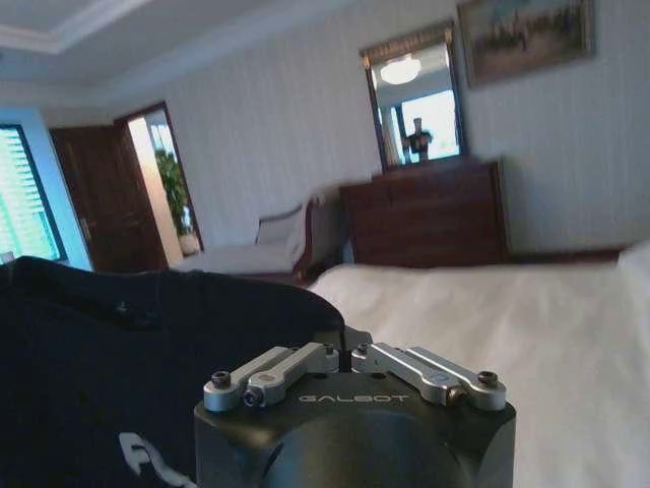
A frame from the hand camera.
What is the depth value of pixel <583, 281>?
Approximately 1.15 m.
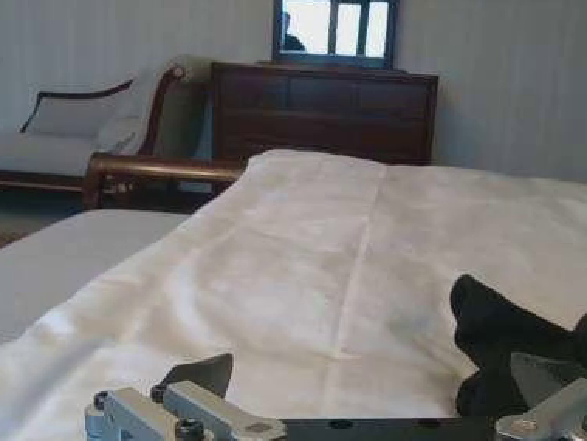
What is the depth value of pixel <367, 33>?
Approximately 3.45 m.
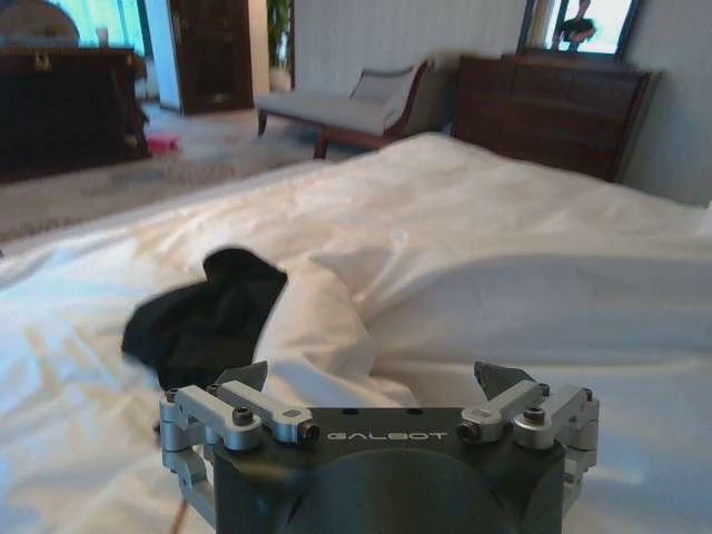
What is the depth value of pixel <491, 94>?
Approximately 2.95 m.
